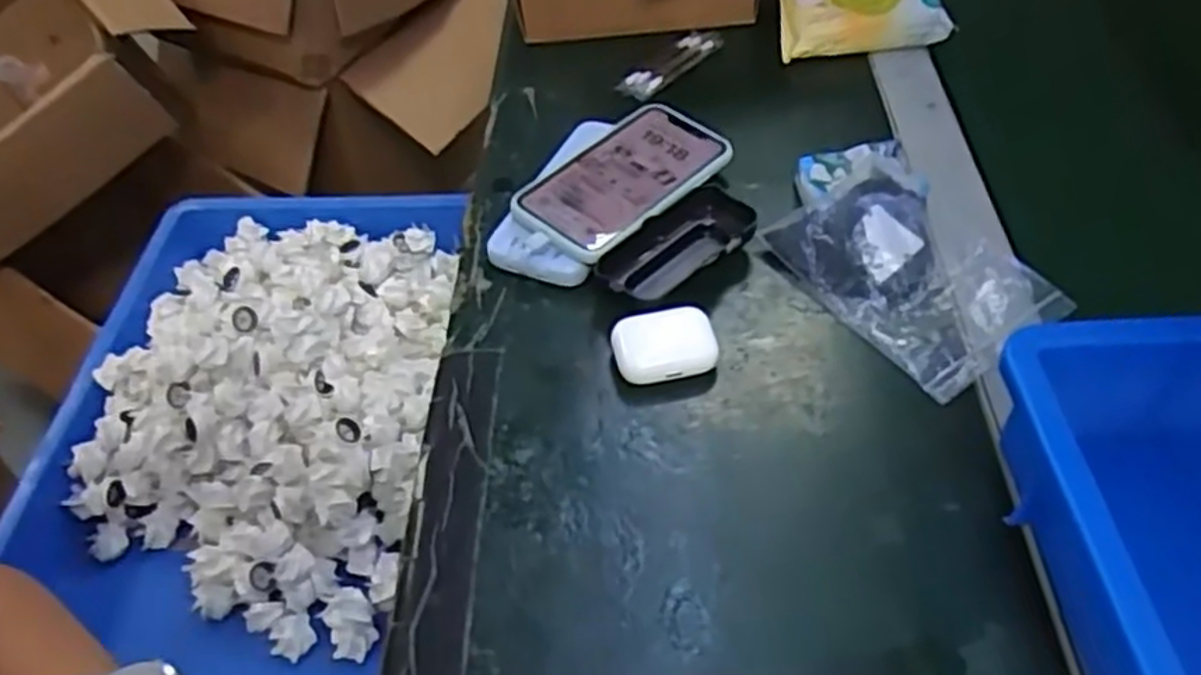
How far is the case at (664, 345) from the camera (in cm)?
50.1
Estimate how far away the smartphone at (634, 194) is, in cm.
58.6
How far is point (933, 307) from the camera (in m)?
0.522
